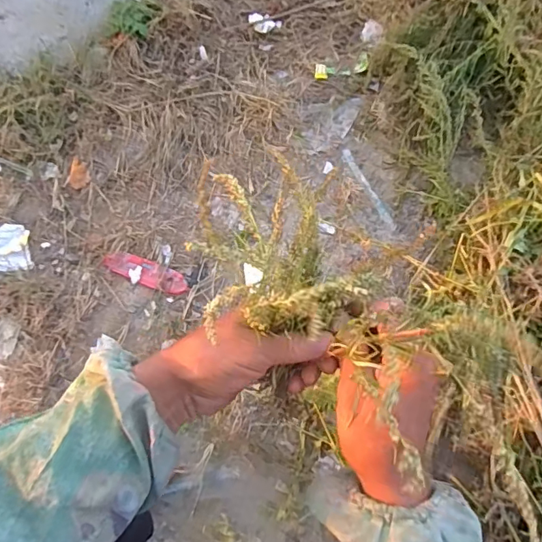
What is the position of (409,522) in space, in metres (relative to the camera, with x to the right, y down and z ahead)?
(0.089, 0.163, 0.326)

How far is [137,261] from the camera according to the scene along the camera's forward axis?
0.990 metres

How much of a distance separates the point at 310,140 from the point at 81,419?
915 mm

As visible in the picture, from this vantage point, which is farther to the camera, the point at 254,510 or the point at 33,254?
the point at 33,254

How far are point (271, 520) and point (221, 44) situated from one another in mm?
1044

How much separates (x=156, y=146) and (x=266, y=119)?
261 millimetres

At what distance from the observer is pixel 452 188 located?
1.012 metres

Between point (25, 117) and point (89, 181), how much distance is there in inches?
7.81

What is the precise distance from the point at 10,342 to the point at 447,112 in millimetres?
1014

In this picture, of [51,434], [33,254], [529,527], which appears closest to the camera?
[51,434]

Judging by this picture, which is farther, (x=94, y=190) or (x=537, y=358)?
(x=94, y=190)

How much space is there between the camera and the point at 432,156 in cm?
106.5

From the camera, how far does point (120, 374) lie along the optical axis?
0.336 meters

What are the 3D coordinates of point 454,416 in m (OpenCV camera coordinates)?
(0.326, 0.259, 0.901)

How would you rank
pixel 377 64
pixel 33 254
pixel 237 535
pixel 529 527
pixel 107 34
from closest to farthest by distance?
pixel 529 527 < pixel 237 535 < pixel 33 254 < pixel 107 34 < pixel 377 64

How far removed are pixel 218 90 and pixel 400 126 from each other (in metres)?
0.439

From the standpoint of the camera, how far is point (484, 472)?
80.3 centimetres

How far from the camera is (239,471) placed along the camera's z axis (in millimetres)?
870

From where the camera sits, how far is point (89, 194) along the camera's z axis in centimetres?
103.3

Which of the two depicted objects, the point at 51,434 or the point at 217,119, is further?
the point at 217,119

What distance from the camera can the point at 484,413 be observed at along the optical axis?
0.821 meters

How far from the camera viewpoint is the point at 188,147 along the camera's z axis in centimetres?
109.0

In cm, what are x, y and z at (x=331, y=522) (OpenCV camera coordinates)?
(4.0, 17.4, 34.4)
